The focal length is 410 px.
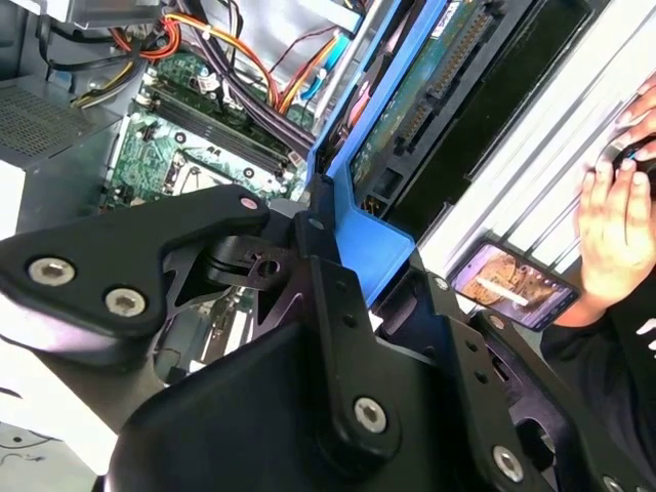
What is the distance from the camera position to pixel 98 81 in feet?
1.241

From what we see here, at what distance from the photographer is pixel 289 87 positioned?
0.323m

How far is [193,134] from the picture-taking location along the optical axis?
0.397 m

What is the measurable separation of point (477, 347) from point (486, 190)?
0.383 meters

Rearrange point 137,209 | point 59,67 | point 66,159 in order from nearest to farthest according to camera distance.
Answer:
point 137,209, point 66,159, point 59,67

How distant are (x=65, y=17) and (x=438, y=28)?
0.690 ft

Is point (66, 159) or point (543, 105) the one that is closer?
point (66, 159)

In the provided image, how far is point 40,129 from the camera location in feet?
1.032

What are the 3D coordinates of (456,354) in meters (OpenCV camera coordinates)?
(0.029, 0.024, 0.089)

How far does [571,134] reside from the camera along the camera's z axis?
41.1cm

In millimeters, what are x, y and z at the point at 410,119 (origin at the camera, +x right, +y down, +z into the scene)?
(26, -39, 128)

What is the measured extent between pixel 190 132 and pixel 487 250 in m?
0.346

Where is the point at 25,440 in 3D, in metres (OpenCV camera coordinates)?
(-1.335, 0.870, 1.775)

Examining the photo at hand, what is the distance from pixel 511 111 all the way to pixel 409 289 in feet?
0.205

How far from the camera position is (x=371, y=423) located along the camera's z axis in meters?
0.064

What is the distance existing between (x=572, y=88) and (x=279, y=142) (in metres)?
0.289

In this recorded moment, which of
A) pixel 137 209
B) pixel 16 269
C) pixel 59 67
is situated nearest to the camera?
pixel 16 269

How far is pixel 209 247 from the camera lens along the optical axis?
10.2cm

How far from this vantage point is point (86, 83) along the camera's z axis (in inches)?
15.03

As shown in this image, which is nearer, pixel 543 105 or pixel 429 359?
pixel 429 359

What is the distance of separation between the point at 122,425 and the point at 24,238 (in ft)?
0.117

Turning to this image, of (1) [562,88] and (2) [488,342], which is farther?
(1) [562,88]

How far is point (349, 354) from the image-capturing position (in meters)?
0.074
